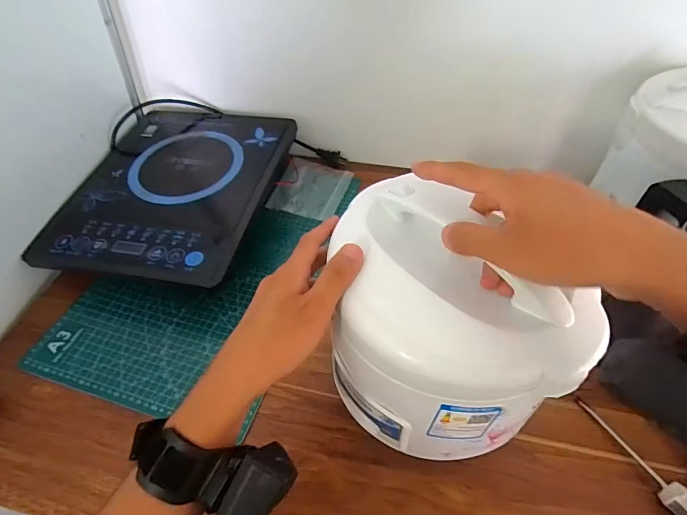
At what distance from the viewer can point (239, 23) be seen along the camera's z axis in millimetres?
644

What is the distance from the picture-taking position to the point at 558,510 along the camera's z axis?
38.1cm

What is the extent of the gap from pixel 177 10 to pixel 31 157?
0.311m

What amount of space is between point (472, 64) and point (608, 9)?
18.5 centimetres

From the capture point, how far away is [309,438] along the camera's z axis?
17.16 inches

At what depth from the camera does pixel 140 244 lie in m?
0.532

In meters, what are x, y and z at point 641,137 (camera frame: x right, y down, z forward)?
(0.338, -0.136, 0.468)

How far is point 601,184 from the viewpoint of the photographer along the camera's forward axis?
1.791 ft

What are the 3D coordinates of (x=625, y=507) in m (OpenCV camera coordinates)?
(0.260, 0.230, 0.380)

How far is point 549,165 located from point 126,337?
665mm

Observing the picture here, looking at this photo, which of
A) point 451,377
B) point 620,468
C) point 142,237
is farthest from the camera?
point 142,237

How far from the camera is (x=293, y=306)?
0.279m

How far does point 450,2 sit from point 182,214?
1.638ft

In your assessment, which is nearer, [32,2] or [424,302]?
[424,302]

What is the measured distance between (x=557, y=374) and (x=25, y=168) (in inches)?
25.65

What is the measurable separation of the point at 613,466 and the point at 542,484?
0.074m

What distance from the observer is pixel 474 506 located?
385 mm

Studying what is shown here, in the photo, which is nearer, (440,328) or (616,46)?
(440,328)

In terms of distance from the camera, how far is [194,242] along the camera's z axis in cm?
53.1

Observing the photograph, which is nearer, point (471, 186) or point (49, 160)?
point (471, 186)

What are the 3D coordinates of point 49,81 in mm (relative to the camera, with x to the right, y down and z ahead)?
(-409, -245, 574)

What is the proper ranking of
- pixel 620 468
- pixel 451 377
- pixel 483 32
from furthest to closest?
pixel 483 32 → pixel 620 468 → pixel 451 377

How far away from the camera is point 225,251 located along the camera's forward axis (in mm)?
512
